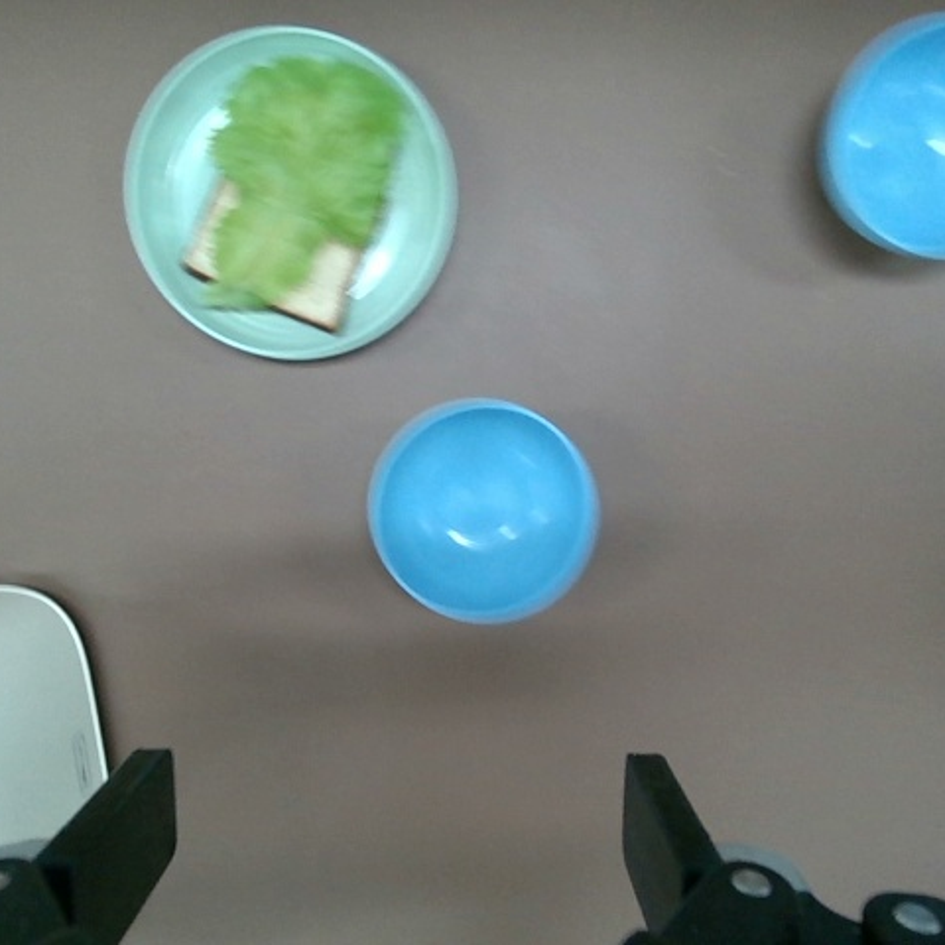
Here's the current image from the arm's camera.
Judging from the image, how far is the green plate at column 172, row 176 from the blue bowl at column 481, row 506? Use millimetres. 288 millimetres
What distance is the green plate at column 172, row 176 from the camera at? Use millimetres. 479 millimetres
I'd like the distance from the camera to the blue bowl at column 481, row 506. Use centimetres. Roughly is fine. 51 centimetres
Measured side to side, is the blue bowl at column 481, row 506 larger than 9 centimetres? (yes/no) yes
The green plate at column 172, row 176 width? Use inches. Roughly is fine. 8 inches
